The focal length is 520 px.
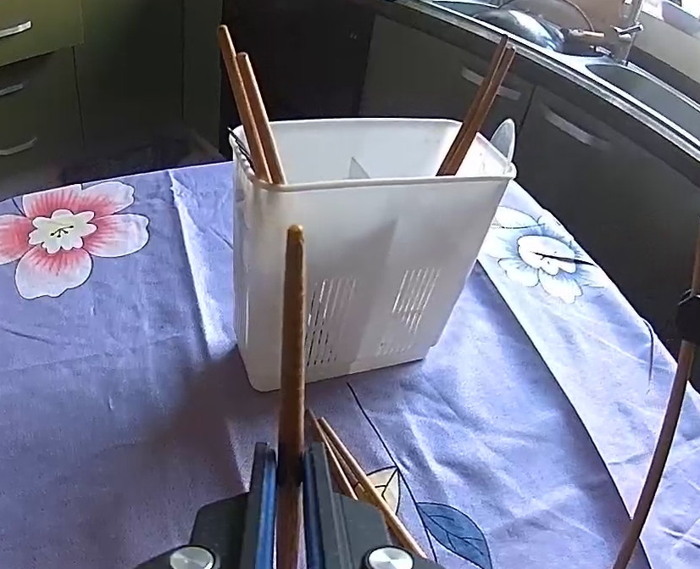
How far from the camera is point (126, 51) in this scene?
4.999ft

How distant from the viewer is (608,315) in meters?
0.452

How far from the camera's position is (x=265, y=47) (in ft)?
4.388

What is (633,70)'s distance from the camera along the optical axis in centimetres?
102.0

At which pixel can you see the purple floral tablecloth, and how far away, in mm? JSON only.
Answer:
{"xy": [86, 371], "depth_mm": 310}

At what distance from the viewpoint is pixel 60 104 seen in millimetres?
1477

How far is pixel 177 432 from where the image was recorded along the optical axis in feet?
0.960

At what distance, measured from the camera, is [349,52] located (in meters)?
1.126

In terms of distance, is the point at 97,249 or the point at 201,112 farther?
the point at 201,112

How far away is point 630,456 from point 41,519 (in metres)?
0.400

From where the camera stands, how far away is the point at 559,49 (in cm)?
103.3

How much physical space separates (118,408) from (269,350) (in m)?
0.105

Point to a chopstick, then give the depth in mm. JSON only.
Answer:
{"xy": [291, 371], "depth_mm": 125}

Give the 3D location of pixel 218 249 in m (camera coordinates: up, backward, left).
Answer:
(0.029, -0.419, 0.107)

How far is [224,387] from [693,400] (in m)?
0.402

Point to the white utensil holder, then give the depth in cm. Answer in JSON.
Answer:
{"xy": [368, 253], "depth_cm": 26.5}

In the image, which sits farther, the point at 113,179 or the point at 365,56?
the point at 365,56

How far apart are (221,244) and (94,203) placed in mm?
139

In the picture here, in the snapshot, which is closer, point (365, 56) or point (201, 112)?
point (365, 56)

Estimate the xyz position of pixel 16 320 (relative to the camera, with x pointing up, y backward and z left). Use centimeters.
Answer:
(-2.3, -32.8, 24.4)
